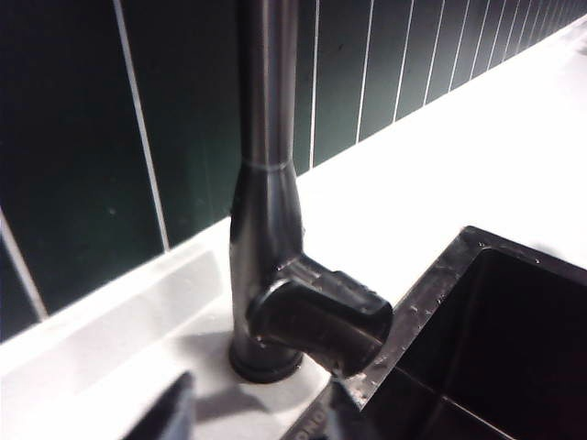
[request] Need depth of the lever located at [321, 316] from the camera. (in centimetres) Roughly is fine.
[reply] 14 centimetres
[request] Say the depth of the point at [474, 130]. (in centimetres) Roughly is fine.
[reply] 61 centimetres
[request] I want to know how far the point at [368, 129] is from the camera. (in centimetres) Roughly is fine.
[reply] 44 centimetres
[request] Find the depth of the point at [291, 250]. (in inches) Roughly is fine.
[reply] 9 inches
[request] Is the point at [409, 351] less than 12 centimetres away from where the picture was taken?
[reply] no
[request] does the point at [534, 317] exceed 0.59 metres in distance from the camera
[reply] no
